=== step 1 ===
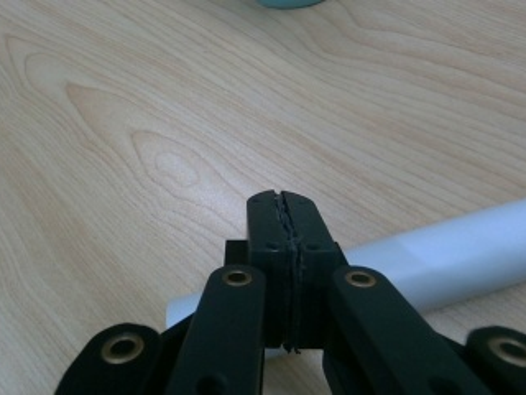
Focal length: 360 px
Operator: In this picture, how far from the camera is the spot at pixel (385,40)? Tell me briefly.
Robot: Estimated at 18 cm.
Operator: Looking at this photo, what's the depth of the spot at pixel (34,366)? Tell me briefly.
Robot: About 12 cm from the camera.
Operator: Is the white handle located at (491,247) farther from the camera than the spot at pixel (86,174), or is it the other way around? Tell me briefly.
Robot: The spot at pixel (86,174) is further.
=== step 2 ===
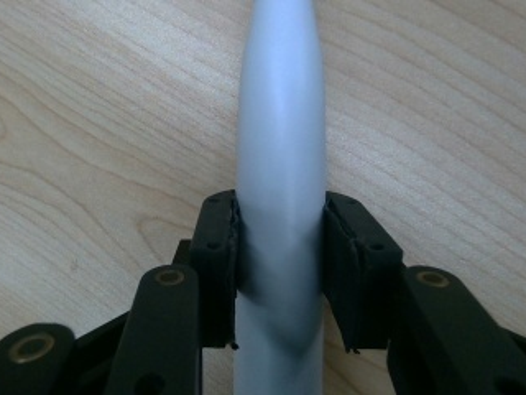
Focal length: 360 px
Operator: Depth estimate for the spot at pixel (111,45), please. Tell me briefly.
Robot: The spot at pixel (111,45) sits about 11 cm away.
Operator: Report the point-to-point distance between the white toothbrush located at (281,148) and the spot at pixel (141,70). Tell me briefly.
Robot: Somewhere around 6 cm.
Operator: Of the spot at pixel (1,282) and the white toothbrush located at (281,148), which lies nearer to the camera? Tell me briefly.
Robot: It's the white toothbrush located at (281,148).
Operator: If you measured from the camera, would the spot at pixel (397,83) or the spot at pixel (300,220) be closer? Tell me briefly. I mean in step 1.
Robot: The spot at pixel (300,220) is the nearer one.
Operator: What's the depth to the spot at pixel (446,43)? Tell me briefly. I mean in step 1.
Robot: Approximately 17 cm.
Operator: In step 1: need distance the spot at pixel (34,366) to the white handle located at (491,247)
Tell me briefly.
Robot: About 16 cm apart.
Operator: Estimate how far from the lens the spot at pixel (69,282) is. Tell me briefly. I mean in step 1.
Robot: Its depth is about 14 cm.
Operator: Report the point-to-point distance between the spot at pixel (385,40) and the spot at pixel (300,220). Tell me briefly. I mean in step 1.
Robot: approx 13 cm
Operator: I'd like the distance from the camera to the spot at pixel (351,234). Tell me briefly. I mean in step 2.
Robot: I'd estimate 8 cm.
